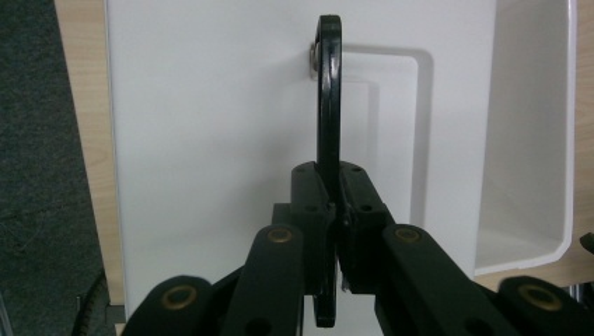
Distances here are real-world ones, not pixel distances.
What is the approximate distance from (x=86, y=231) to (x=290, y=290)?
3.529 feet

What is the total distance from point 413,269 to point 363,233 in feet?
0.06

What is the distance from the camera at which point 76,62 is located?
29.4cm

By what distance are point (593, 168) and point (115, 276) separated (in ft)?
2.04

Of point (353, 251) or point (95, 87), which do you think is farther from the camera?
point (95, 87)

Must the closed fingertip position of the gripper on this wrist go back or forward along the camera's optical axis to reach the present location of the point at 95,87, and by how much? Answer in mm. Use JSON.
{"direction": "forward", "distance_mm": 187}

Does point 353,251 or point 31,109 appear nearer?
point 353,251

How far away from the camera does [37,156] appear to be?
0.87 metres

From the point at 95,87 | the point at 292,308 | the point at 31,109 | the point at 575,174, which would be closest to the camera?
the point at 292,308

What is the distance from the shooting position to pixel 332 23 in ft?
0.30

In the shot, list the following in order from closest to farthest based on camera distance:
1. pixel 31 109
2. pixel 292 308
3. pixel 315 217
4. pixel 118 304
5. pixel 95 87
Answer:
pixel 292 308, pixel 315 217, pixel 95 87, pixel 118 304, pixel 31 109

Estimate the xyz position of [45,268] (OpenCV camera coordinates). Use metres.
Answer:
(-0.752, 0.298, 0.901)

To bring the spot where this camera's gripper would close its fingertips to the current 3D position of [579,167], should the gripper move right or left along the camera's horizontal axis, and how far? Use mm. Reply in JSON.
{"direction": "right", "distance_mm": 374}

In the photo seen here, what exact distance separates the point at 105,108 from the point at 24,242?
88.3 cm

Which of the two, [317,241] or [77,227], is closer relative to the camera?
[317,241]

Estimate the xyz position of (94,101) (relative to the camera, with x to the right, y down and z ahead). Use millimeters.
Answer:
(-203, -67, 302)

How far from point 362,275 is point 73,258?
3.638ft

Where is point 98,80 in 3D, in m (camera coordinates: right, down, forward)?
(-0.198, -0.087, 0.300)

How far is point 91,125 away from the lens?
0.30 meters

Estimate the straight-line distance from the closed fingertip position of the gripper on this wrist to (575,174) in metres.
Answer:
0.47

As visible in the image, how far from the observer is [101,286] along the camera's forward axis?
326 mm

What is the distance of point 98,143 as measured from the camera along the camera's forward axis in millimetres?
308

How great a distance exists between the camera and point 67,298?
922 mm

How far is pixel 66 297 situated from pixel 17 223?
10.33 inches

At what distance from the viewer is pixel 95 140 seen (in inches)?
12.08

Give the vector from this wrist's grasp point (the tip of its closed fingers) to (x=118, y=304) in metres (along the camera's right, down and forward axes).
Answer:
(-0.207, 0.143, 0.219)

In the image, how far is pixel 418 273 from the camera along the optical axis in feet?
0.20
